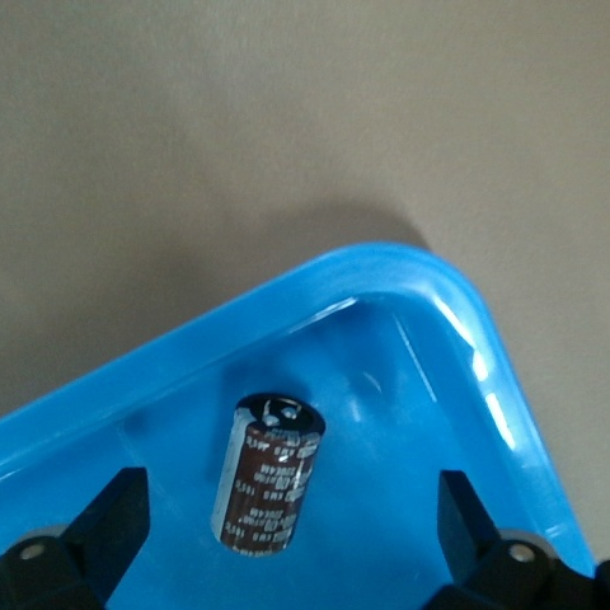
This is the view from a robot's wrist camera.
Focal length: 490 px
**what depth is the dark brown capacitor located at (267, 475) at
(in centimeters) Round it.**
Approx. 15 cm

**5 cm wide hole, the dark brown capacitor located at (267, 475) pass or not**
Yes

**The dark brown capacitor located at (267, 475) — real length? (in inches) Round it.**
Approx. 2 in

